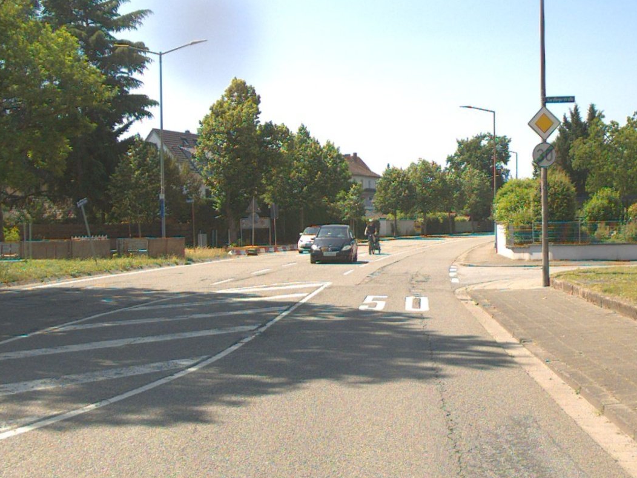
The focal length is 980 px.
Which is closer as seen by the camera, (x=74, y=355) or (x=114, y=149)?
(x=74, y=355)

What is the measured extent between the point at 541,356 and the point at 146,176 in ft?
156

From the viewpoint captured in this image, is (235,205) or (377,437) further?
(235,205)

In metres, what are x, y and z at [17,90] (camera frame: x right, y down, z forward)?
(-13.31, -6.28, 44.27)

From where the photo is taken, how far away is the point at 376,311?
19105 mm

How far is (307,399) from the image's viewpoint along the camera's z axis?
9.07 metres

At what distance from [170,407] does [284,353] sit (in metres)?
3.85

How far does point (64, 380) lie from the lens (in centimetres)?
1021

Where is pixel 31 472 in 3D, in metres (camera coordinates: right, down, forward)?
(-1.83, 1.42, 6.40)

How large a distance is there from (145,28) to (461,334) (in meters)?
52.9

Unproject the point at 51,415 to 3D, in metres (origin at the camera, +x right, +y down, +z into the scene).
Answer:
(-2.21, 1.40, 8.32)

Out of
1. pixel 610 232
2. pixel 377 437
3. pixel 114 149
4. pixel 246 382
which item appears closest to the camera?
pixel 377 437

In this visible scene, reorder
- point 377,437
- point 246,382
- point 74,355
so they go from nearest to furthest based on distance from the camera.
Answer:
point 377,437, point 246,382, point 74,355

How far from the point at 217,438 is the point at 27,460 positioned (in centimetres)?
134

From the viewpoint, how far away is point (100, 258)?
131ft

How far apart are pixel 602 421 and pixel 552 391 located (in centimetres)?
158

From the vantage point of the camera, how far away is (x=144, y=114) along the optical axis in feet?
205

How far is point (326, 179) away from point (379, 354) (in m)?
66.0

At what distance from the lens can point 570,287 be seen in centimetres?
2069

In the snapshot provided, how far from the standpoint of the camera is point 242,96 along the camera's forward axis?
70.1 metres

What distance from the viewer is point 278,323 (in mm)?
16524

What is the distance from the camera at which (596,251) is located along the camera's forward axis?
38.4 metres
